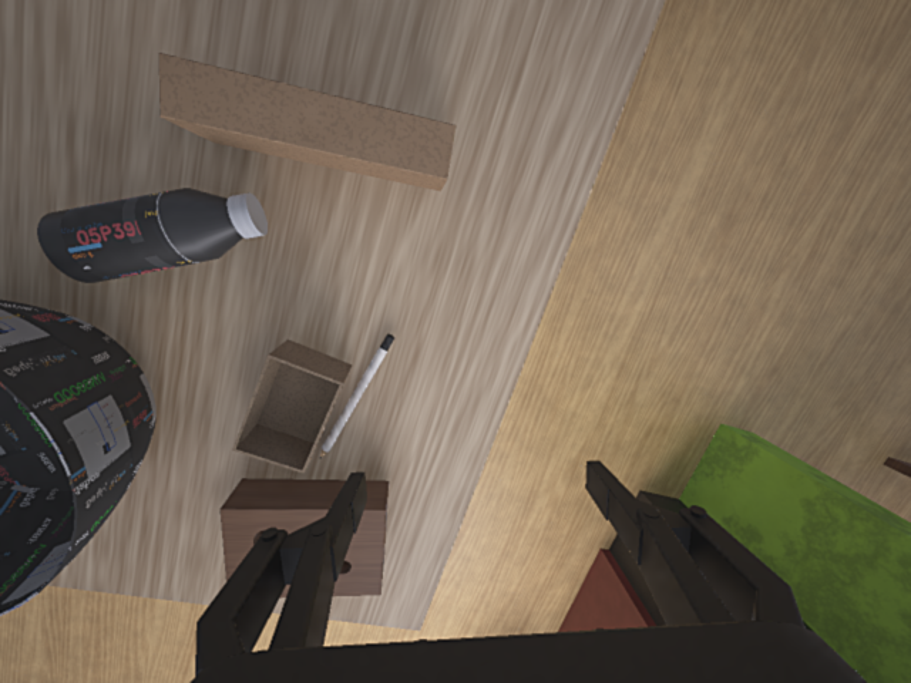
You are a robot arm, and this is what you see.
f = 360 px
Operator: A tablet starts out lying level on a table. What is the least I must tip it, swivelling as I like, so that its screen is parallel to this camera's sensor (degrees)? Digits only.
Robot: 17
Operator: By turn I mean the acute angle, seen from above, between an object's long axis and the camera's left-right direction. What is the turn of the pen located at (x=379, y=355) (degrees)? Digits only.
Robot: 59
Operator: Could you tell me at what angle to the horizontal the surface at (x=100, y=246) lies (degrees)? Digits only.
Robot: 11
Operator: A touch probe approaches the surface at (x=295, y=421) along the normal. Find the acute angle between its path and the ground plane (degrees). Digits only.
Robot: 90
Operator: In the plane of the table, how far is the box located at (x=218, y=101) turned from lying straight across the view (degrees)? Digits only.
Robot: 10
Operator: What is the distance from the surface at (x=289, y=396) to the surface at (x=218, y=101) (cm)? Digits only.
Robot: 22.7
